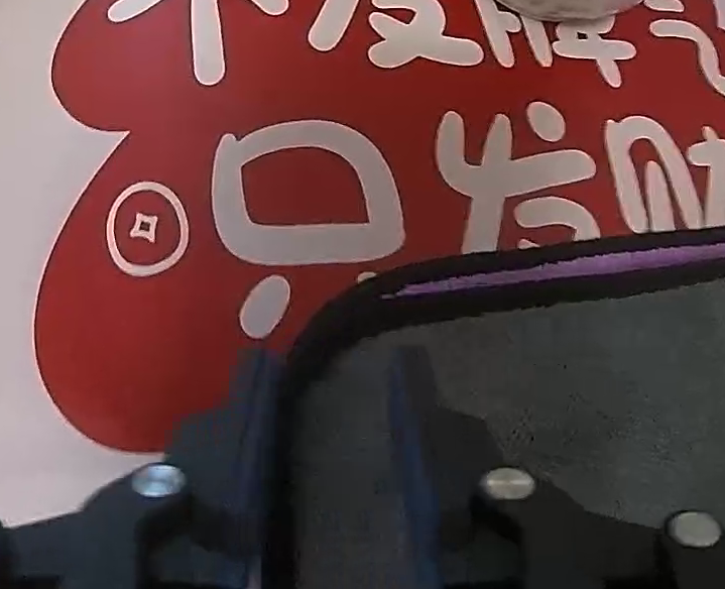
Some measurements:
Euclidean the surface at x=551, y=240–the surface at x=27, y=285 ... 165 millimetres
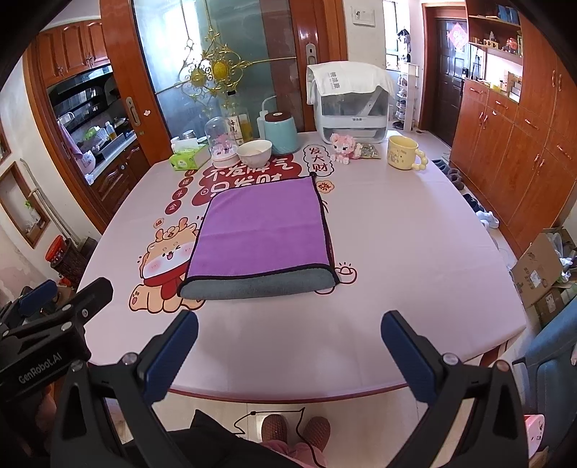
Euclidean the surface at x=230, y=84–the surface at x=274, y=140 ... 347 millimetres
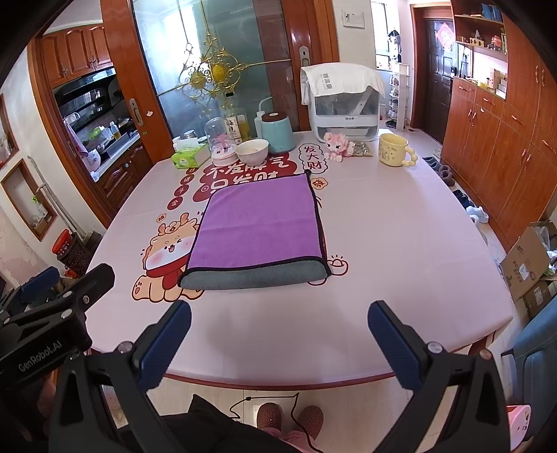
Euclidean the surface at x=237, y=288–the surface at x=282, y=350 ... 143 millimetres
